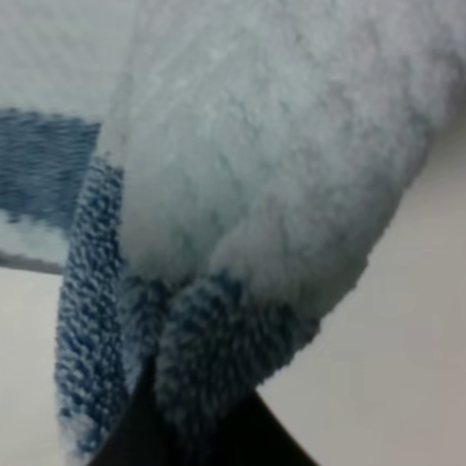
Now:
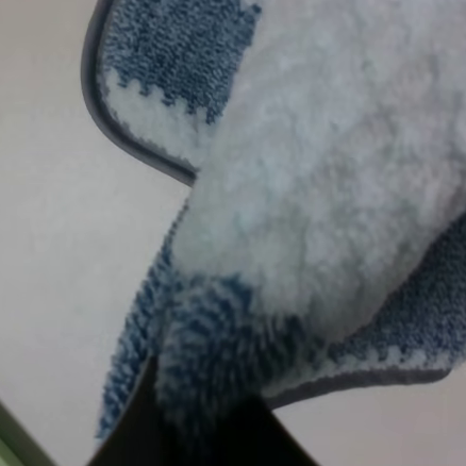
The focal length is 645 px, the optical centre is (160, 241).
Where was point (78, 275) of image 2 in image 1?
out of view
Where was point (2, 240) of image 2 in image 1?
out of view
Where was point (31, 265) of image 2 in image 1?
out of view
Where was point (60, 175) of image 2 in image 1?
out of view
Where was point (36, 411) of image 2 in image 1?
out of view
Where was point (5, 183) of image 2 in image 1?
out of view
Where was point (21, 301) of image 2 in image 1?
out of view
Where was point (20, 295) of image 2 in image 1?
out of view
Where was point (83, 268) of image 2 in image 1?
out of view
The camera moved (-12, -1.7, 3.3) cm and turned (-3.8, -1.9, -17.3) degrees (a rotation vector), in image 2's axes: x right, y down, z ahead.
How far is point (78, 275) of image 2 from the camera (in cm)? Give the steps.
Same point in image 1: out of view, so can't triangulate
Depth by eye: about 28.5 cm
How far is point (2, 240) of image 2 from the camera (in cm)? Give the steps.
Same point in image 1: out of view, so can't triangulate
Depth by eye: about 29.4 cm
